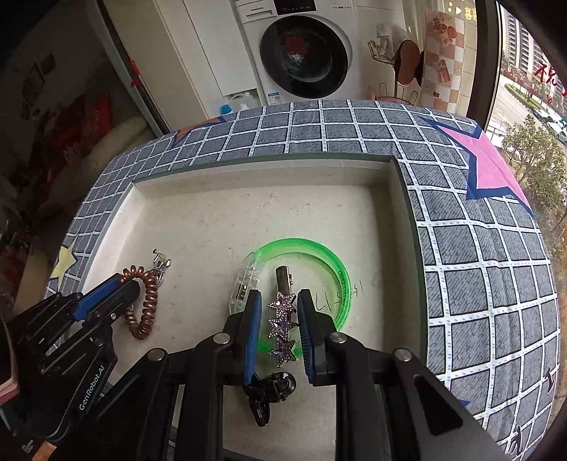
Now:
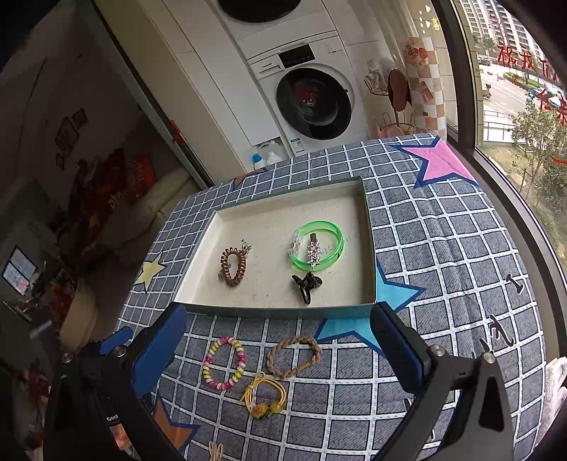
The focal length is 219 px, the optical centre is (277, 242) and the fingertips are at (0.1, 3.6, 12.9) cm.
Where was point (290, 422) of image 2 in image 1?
out of view
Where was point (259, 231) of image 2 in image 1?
[192, 226]
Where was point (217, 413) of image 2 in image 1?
out of view
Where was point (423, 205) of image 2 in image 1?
[484, 238]
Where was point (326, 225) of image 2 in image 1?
[313, 248]
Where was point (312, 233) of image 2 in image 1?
[282, 267]
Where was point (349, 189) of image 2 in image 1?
[362, 174]
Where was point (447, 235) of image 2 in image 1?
[510, 303]
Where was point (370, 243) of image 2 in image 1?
[403, 304]
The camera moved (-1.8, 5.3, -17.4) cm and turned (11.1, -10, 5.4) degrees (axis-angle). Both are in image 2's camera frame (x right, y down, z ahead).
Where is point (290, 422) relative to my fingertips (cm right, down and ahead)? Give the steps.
In image 1: out of view, so can't triangulate
Estimated depth: about 16.8 cm
Right of the camera: about 1.4 cm
Down from the camera: about 18.6 cm
Offset = (right, down, depth) - fingertips = (1.4, 18.6, 16.8) - (0.1, 3.6, 12.9) = (1.3, 15.0, 3.9) cm
Between the fingers? no
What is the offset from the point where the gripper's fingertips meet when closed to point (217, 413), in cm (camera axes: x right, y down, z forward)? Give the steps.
In image 1: out of view, so can't triangulate
Estimated depth: about 20.0 cm
Right of the camera: about -7.4 cm
Down from the camera: about 21.1 cm
Offset = (right, down, depth) - fingertips = (-7.4, 21.1, 20.0) - (0.1, 3.6, 12.9) = (-7.5, 17.5, 7.1) cm
Between the fingers? no
